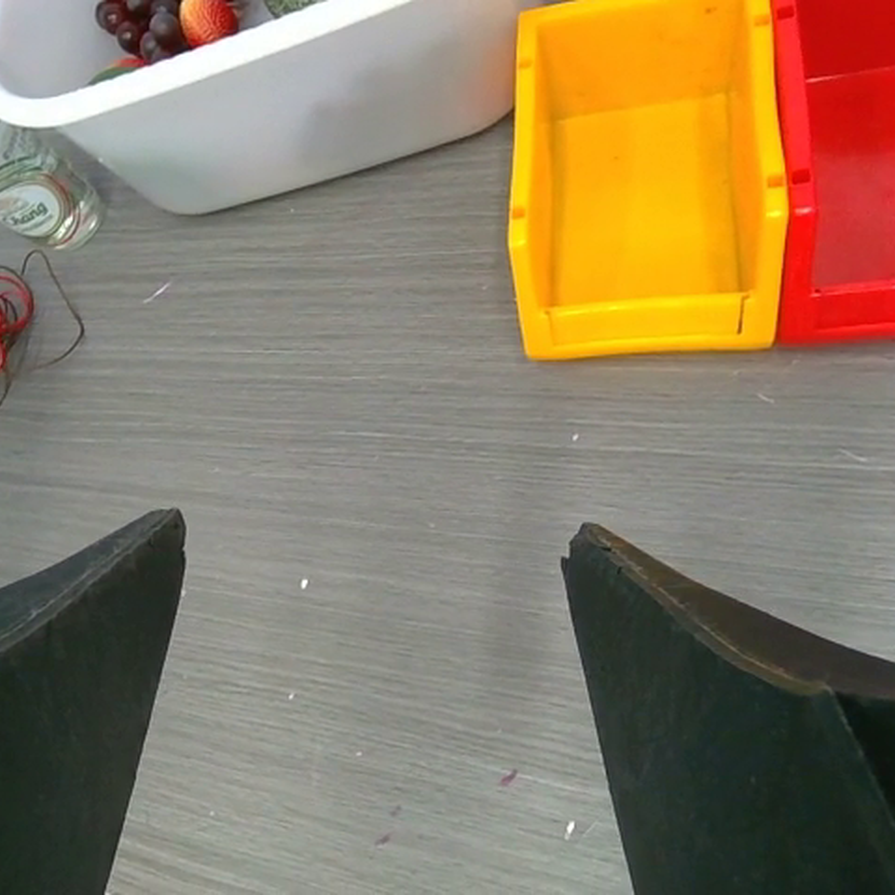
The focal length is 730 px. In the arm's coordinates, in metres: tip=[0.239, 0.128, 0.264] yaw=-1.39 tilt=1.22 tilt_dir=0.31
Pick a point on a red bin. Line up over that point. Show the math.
Red bin: at (877, 75)
Going straight down, the gripper lands at: (547, 629)
Error right in the picture ~ 0.195 m
Error up in the picture ~ 0.284 m
Picture right, in the arm's axes = (cos(yaw), sin(yaw)) = (cos(-1.39), sin(-1.39)) = (0.180, -0.984)
Picture up, in the arm's axes = (-sin(yaw), cos(yaw)) = (0.984, 0.180)
Move = error right * picture right + error up * picture up = 0.195 * (0.180, -0.984) + 0.284 * (0.984, 0.180) = (0.315, -0.141) m
Goal = tip + move = (0.239, 0.128) + (0.315, -0.141) = (0.554, -0.013) m
Length of the move = sqrt(0.315**2 + (-0.141)**2) = 0.345 m
Already lined up (within 0.02 m)? 0.345 >= 0.02, so no
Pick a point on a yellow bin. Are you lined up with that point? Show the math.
Yellow bin: at (649, 200)
Going straight down, the gripper lands at: (547, 629)
Error right in the picture ~ 0.074 m
Error up in the picture ~ 0.233 m
Picture right, in the arm's axes = (cos(yaw), sin(yaw)) = (cos(-1.39), sin(-1.39)) = (0.180, -0.984)
Picture up, in the arm's axes = (-sin(yaw), cos(yaw)) = (0.984, 0.180)
Move = error right * picture right + error up * picture up = 0.074 * (0.180, -0.984) + 0.233 * (0.984, 0.180) = (0.243, -0.031) m
Goal = tip + move = (0.239, 0.128) + (0.243, -0.031) = (0.482, 0.097) m
Length of the move = sqrt(0.243**2 + (-0.031)**2) = 0.245 m
Lined up (within 0.02 m)? 0.245 >= 0.02, so no
